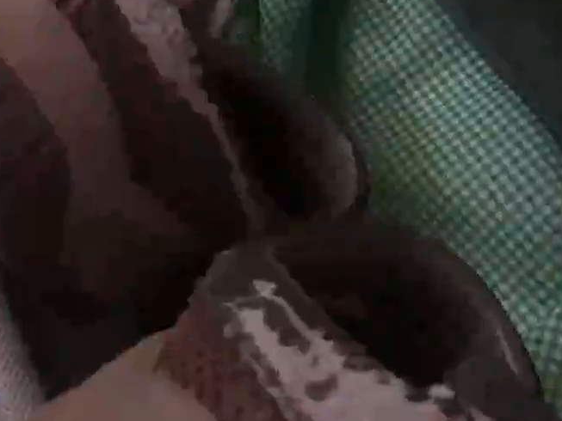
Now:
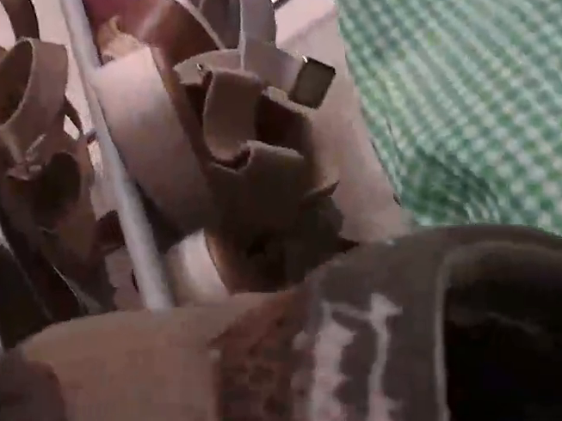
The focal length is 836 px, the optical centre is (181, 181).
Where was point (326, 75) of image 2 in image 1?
out of view
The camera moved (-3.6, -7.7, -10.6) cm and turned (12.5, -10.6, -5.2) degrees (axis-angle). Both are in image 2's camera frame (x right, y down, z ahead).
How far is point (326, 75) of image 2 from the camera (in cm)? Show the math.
In image 1: out of view, so can't triangulate
Depth by eye ~ 50.8 cm
